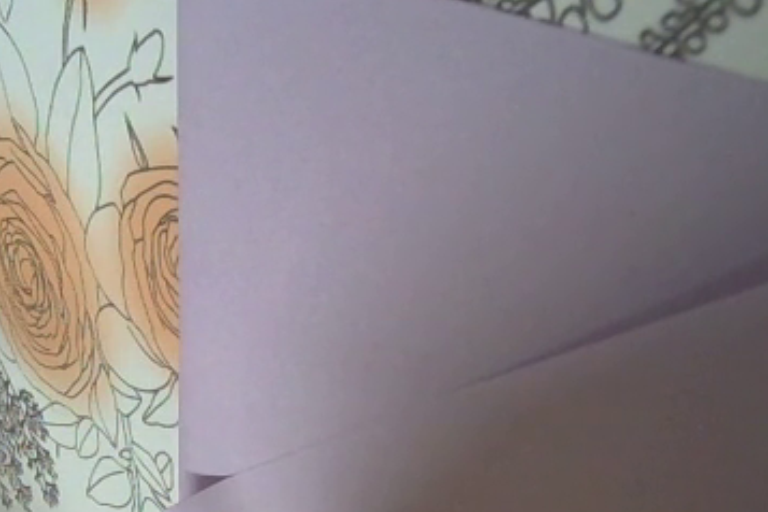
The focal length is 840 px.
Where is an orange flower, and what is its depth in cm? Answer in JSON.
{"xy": [22, 220], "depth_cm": 11.8}
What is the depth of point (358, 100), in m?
0.06
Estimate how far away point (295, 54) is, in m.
0.07
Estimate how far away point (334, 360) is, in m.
0.08
